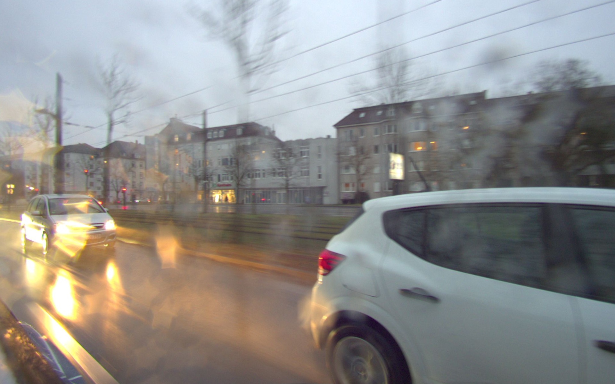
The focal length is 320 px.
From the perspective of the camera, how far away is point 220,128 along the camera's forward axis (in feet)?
243

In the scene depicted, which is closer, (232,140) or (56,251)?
(56,251)

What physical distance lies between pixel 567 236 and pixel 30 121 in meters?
28.3

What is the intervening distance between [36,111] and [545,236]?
23020mm

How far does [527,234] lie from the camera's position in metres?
1.68

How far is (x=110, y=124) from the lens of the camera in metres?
14.8

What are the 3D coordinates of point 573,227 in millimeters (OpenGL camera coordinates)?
(1328, -175, -1567)

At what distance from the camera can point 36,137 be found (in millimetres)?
21236

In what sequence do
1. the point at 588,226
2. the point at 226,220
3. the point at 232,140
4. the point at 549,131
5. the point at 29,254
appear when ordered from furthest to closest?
the point at 232,140, the point at 549,131, the point at 226,220, the point at 29,254, the point at 588,226

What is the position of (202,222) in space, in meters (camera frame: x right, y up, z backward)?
(-5.40, -1.68, -17.25)

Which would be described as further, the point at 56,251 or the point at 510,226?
the point at 56,251

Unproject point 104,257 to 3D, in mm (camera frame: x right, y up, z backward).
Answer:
(-5844, -1897, -9435)

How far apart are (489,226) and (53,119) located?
2698cm

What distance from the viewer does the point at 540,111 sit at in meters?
23.6

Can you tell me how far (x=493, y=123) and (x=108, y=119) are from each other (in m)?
25.6

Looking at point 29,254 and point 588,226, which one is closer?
point 588,226

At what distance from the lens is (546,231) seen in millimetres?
1611

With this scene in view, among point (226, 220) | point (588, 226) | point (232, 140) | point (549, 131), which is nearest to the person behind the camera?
point (588, 226)

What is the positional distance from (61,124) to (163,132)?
6515 centimetres

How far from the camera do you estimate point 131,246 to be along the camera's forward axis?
994 centimetres

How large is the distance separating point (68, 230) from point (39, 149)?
16.2 m

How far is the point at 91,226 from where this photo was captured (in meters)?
9.58

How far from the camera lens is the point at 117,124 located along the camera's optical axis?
14.4m
